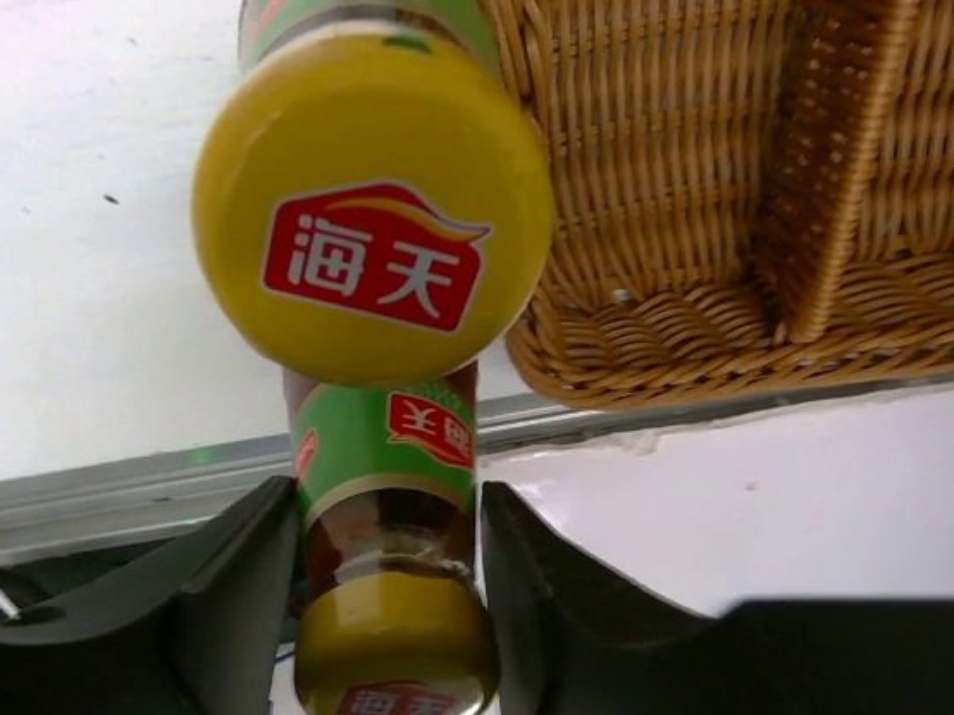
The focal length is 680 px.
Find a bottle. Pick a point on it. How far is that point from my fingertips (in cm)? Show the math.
Where the fingertips would meet: at (386, 496), depth ≈ 14.9 cm
Bottle: at (395, 664), depth ≈ 10.0 cm
Forward = object depth - fingertip depth = 10.0 - 14.9 = -4.9 cm
Right of the fingertips ≈ 0.3 cm
Down from the fingertips ≈ 1.9 cm
Total distance = sqrt(forward^2 + right^2 + down^2) = sqrt((-4.9)^2 + 0.3^2 + 1.9^2) = 5.3 cm
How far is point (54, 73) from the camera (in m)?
0.216
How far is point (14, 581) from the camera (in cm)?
35.3
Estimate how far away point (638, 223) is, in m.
0.250
